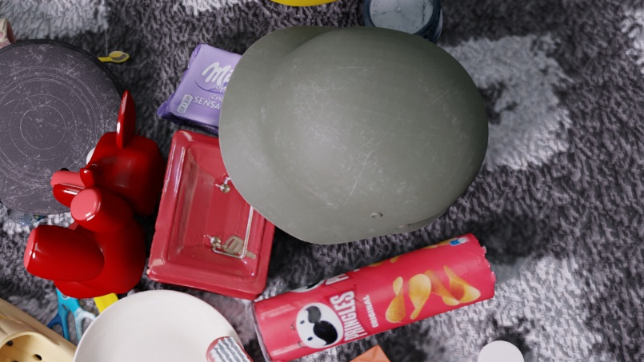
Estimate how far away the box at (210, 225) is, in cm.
78.5
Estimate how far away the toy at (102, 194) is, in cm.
76.8
